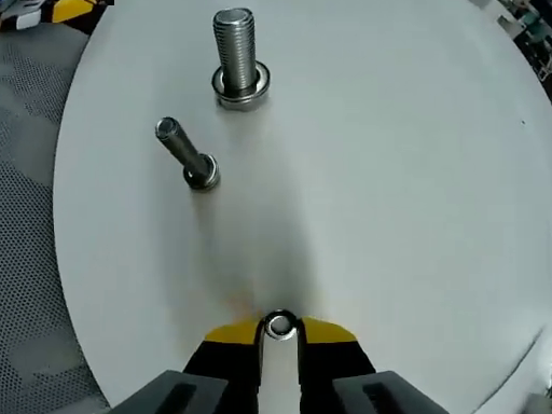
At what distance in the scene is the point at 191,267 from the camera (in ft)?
0.40

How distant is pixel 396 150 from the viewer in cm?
14.4

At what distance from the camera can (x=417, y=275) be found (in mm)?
130

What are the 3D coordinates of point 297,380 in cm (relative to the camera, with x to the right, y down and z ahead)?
(1.5, 11.0, 11.4)

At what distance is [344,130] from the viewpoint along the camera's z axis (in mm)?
144

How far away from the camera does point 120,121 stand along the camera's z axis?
0.14m

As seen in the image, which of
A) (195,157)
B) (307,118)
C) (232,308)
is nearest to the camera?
(195,157)

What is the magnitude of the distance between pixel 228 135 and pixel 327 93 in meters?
0.08

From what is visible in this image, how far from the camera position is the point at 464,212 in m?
0.14

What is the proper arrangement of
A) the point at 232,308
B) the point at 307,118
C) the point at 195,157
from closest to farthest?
1. the point at 195,157
2. the point at 232,308
3. the point at 307,118

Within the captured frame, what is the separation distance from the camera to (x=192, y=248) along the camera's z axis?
12.5cm

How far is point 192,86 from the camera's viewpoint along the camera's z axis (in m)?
0.14

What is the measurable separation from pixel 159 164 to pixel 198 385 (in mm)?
128

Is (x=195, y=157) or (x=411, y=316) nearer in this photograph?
(x=195, y=157)

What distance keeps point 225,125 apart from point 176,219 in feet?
0.22

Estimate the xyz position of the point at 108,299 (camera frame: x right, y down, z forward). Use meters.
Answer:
(-0.114, 0.061, 0.114)

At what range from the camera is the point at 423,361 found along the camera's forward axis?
0.12 meters

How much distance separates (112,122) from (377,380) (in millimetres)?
221

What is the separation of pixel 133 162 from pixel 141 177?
0.049 ft

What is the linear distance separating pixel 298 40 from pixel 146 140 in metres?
0.15

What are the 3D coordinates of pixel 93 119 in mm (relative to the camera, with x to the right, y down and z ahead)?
(-155, -79, 137)

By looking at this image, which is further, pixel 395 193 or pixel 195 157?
pixel 395 193
